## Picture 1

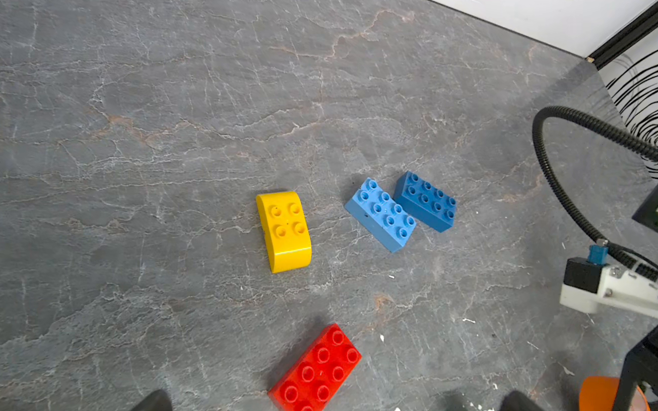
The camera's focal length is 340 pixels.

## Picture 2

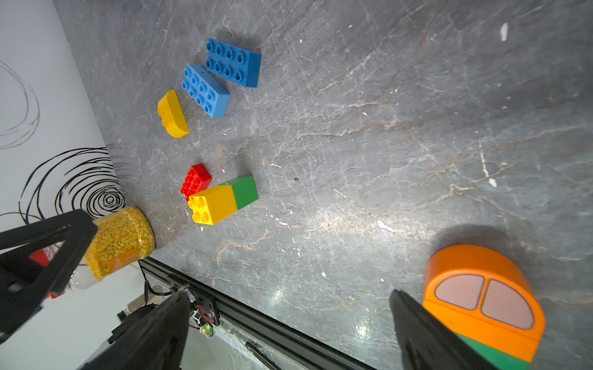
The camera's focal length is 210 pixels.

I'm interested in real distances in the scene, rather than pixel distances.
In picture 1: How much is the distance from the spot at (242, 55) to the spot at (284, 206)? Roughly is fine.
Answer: 17 cm
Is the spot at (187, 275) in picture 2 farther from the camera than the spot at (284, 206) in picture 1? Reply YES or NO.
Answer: YES
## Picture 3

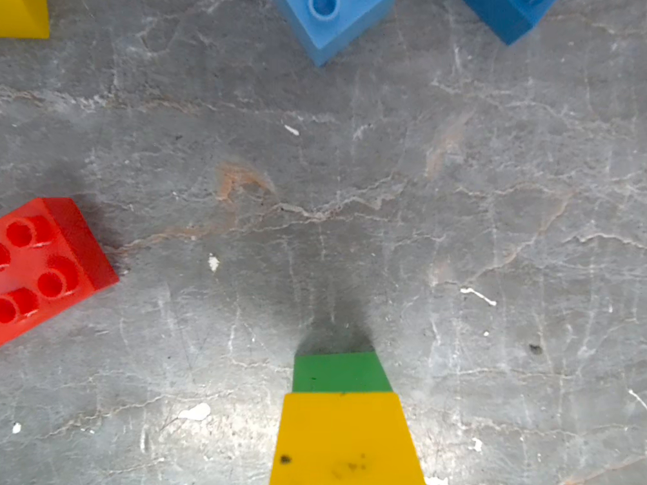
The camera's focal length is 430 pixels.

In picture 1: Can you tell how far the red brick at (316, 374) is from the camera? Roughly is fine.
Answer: 23 cm
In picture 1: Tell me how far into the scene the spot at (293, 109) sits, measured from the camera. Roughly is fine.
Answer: 34 cm
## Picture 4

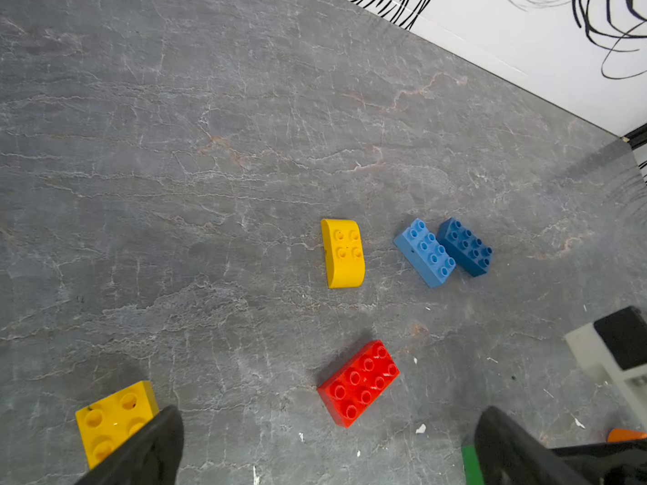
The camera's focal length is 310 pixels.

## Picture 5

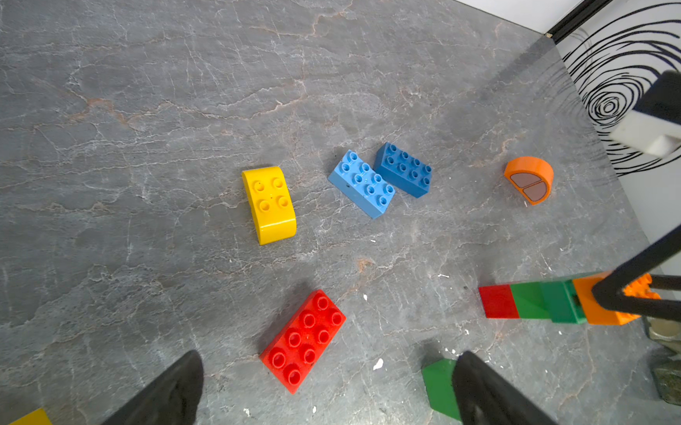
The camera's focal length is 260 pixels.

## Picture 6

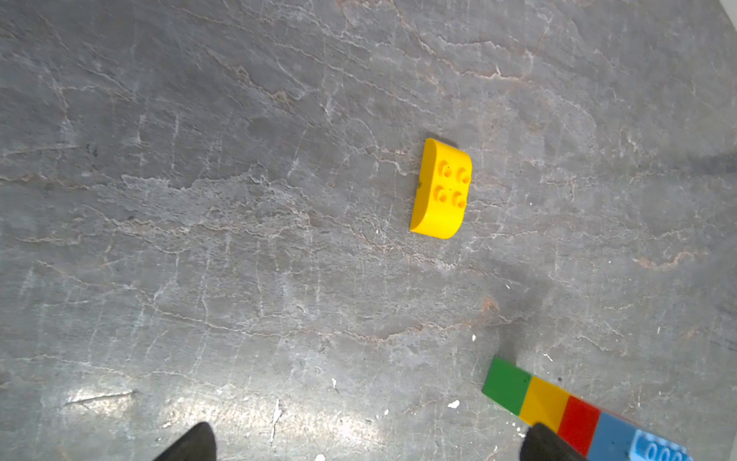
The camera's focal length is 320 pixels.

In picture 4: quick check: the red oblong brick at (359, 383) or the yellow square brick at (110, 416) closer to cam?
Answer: the yellow square brick
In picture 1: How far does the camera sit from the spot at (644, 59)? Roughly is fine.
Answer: 68 cm
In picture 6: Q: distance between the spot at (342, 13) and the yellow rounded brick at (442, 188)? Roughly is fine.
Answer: 12 cm
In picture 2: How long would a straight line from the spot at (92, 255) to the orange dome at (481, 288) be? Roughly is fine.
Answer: 64 cm
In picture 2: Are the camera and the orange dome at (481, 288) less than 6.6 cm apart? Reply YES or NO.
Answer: NO
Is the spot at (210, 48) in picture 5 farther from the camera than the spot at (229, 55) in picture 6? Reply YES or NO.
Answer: YES
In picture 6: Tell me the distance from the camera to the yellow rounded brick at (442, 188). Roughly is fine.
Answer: 22 cm
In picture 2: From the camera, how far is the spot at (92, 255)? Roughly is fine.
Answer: 45 cm
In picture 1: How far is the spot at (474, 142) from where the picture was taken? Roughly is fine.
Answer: 44 cm
